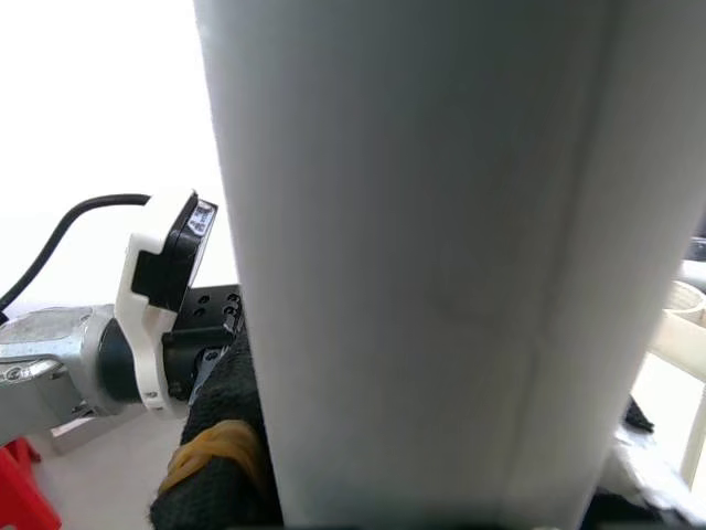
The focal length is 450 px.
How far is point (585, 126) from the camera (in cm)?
4.1
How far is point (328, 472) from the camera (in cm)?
6.2
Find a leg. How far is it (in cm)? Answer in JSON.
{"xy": [441, 254], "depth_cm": 4.5}
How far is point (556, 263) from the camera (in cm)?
4.5
